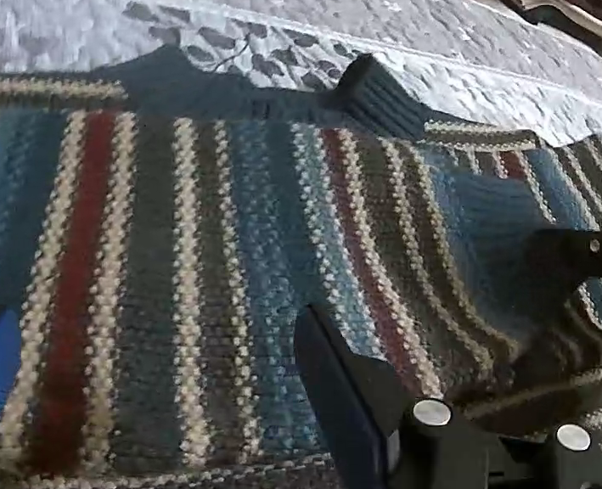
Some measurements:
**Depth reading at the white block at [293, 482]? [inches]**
white block not found

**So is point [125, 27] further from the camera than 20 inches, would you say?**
no

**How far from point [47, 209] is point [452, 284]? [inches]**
6.8

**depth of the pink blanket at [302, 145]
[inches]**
no pink blanket in view

